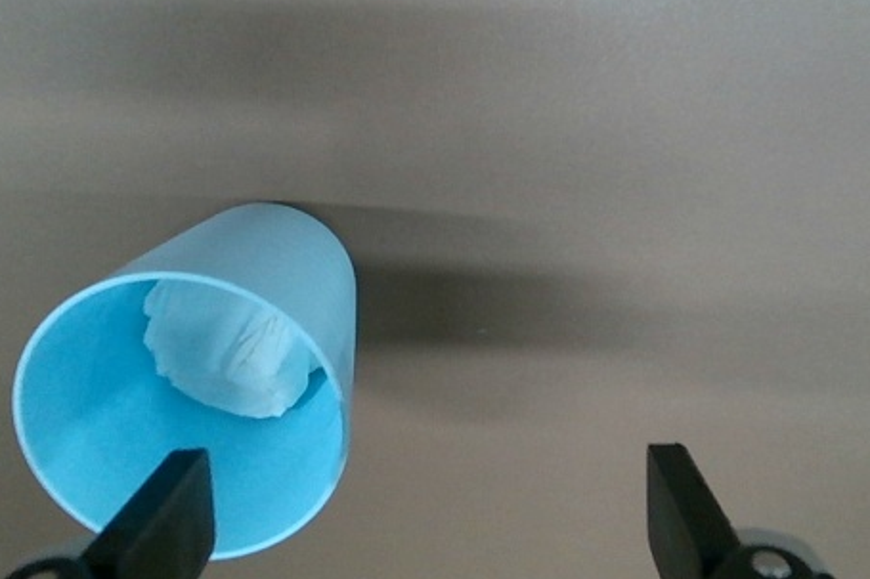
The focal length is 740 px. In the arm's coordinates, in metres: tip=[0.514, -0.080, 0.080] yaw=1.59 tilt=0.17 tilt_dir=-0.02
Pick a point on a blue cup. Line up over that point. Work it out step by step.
Blue cup: pixel (100, 417)
Spot straight below the gripper: (447, 290)
Gap right in the image: about -0.093 m
Gap up in the image: about -0.013 m
Image right, in the arm's axes = (cos(yaw), sin(yaw)) = (cos(1.59), sin(1.59)) = (-0.019, 1.000)
Image up, in the arm's axes = (-sin(yaw), cos(yaw)) = (-1.000, -0.019)
Move = gap right * image right + gap up * image up = -0.093 * (-0.019, 1.000) + (-0.013) * (-1.000, -0.019) = (0.015, -0.093) m
Target = tip + move = (0.514, -0.080) + (0.015, -0.093) = (0.529, -0.173) m
Length of the move = sqrt(0.015^2 + (-0.093)^2) = 0.094 m
Lined up before moving (within 0.02 m)? 0.094 >= 0.02, so no
